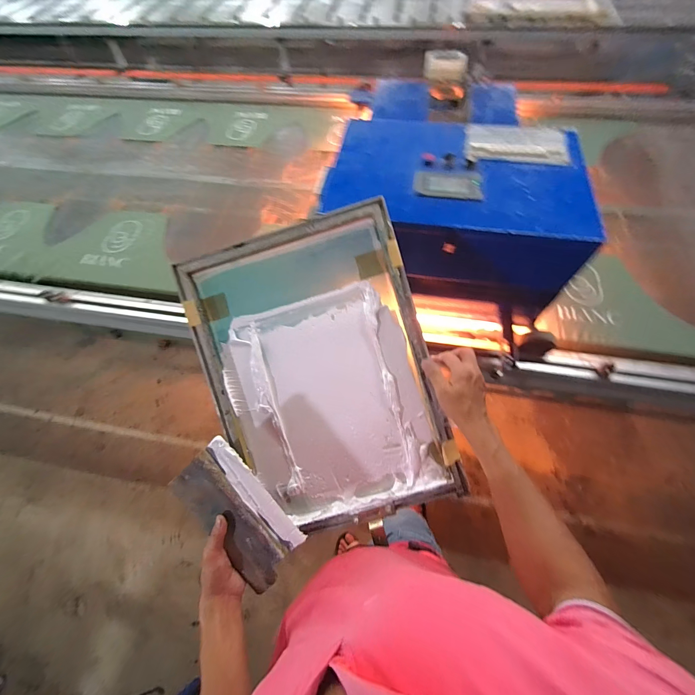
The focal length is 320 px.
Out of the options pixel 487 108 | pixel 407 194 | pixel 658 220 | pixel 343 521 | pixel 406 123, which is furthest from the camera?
pixel 487 108

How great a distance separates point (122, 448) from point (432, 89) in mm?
1987

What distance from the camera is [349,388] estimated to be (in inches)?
23.91

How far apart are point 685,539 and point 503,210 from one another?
4.898 feet

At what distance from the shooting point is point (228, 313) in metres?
0.614

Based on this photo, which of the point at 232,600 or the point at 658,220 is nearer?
the point at 232,600

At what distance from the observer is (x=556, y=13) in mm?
1777

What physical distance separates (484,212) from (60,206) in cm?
152.0

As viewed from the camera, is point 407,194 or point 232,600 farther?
point 407,194

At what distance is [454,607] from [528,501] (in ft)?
0.693

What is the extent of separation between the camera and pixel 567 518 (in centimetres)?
124.8

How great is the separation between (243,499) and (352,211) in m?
0.510

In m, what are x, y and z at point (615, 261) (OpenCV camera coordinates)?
(0.851, -0.274, 1.020)

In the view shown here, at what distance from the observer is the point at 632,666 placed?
0.181 m

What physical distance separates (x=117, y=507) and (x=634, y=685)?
161.9 centimetres

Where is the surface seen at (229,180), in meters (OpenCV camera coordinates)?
(-0.494, -0.696, 1.339)

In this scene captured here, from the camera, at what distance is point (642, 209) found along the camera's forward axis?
1.139 m

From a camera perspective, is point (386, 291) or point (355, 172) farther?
point (355, 172)

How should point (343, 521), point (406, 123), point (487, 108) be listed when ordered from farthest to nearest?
point (487, 108) > point (406, 123) > point (343, 521)

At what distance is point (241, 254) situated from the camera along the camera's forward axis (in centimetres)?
58.0

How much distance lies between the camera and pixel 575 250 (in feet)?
2.151

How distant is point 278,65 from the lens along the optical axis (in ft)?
6.980

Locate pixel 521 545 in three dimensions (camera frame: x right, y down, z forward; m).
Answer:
(0.217, 0.247, 0.401)
